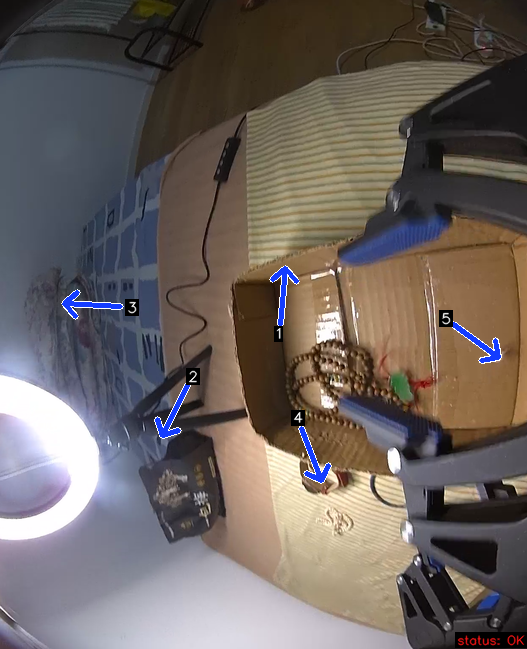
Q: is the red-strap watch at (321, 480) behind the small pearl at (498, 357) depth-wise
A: Yes.
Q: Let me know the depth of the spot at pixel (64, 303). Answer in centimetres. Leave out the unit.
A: 74.1
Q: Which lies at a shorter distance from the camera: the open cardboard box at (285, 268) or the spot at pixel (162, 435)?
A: open cardboard box at (285, 268)
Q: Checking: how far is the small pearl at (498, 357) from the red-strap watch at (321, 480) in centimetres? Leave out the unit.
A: 23.8
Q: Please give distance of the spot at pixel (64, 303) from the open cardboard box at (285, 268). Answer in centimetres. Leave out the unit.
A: 90.7
